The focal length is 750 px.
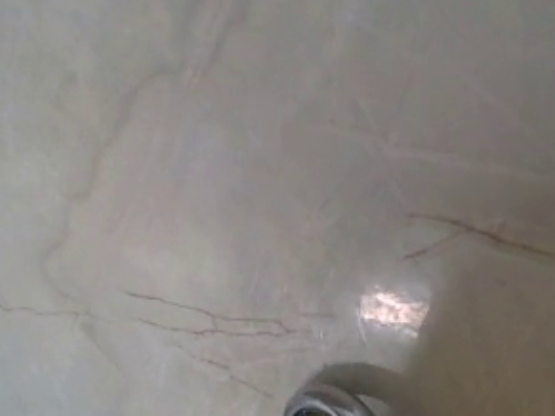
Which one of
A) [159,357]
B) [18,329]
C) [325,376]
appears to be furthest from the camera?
[18,329]

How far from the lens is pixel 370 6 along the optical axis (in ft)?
0.253

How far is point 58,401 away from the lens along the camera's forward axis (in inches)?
5.57

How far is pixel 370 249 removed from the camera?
0.086 m

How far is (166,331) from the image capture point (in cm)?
11.5

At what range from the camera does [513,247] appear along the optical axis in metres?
0.075

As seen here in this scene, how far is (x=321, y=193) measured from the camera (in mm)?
88

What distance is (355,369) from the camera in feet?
0.306

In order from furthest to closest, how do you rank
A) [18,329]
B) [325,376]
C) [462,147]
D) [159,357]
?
[18,329] > [159,357] > [325,376] > [462,147]

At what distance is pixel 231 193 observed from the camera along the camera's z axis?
0.097m

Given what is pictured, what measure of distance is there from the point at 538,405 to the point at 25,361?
10.0 centimetres

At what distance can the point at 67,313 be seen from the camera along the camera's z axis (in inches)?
5.12

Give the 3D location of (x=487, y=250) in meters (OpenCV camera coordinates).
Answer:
(0.022, 0.005, 0.077)

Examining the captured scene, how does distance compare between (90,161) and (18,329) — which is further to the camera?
(18,329)

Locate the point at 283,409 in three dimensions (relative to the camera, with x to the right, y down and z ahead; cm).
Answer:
(0.1, 2.8, 10.4)

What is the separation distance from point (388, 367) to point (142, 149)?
4.5cm

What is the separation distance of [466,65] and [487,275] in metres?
0.022

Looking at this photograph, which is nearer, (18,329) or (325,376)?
(325,376)

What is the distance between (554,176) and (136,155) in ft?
0.192

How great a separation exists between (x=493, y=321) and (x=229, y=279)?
3.8cm

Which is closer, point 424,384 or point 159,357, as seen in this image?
point 424,384

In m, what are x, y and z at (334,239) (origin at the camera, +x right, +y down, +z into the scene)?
(0.007, 0.004, 0.089)

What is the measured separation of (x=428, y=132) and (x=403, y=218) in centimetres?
1.0
